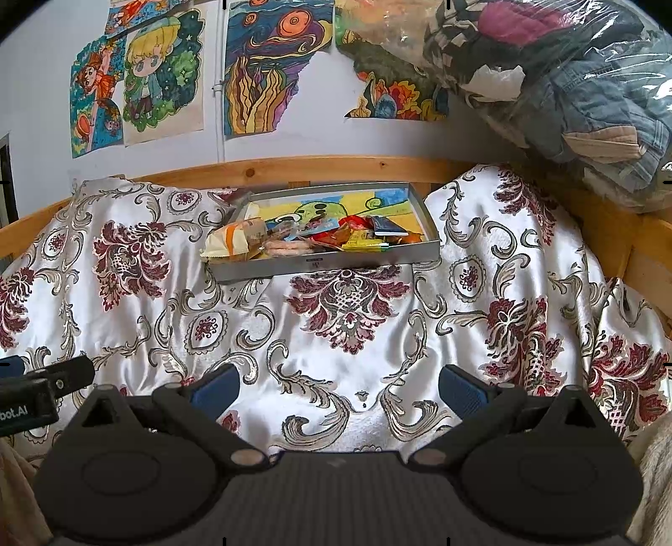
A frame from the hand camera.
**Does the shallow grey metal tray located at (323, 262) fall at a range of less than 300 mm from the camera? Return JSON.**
{"result": false}

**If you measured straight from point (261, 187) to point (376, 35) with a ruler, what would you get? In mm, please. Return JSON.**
{"result_mm": 407}

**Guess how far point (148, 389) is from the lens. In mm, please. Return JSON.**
{"result_mm": 301}

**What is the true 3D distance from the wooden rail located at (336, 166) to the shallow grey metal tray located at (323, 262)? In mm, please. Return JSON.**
{"result_mm": 278}

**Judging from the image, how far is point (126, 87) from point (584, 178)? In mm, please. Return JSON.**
{"result_mm": 1053}

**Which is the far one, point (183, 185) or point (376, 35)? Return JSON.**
{"result": "point (183, 185)"}

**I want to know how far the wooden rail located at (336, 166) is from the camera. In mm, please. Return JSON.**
{"result_mm": 615}

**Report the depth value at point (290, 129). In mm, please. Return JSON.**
{"result_mm": 640}

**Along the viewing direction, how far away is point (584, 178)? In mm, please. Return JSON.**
{"result_mm": 351}

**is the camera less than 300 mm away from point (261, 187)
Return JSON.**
{"result": false}

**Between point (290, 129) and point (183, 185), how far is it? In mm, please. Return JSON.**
{"result_mm": 278}

